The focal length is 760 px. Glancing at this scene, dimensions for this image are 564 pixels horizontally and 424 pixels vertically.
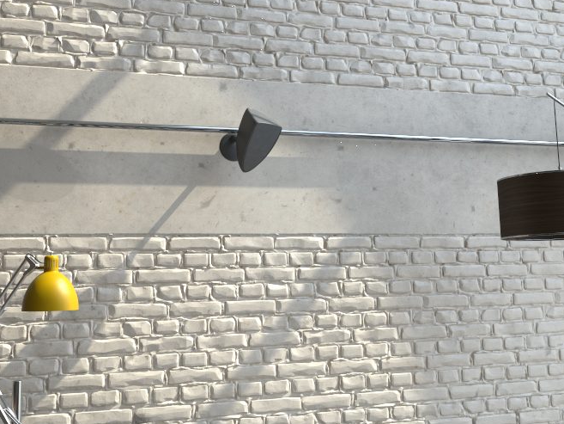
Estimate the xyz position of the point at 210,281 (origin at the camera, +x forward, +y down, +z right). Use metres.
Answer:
(3.66, 0.33, -0.34)

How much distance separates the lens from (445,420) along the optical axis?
4.00 metres

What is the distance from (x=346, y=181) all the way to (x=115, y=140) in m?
1.20

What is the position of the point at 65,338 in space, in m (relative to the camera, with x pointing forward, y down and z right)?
(3.42, 0.57, -0.97)

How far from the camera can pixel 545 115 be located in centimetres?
440

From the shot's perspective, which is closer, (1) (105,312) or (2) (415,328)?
(1) (105,312)

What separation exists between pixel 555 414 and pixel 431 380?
78 centimetres

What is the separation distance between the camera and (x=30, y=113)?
11.3 ft

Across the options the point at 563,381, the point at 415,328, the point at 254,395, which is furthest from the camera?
the point at 563,381

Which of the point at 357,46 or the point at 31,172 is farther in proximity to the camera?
the point at 357,46

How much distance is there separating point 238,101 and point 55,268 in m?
1.42

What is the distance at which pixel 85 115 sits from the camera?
353cm

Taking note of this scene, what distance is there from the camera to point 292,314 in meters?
3.78

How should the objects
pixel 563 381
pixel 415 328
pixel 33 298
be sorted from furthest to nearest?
pixel 563 381 > pixel 415 328 > pixel 33 298

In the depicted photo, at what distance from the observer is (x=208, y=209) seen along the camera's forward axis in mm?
3688

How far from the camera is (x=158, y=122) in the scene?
364 centimetres

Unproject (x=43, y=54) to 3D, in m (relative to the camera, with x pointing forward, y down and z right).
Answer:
(3.50, -0.74, -1.12)

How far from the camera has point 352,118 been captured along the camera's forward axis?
13.1 feet

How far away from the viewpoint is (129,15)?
3.65m

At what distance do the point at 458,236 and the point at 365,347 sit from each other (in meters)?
0.80

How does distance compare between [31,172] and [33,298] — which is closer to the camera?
[33,298]

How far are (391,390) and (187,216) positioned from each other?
53.5 inches

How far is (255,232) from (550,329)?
1769mm
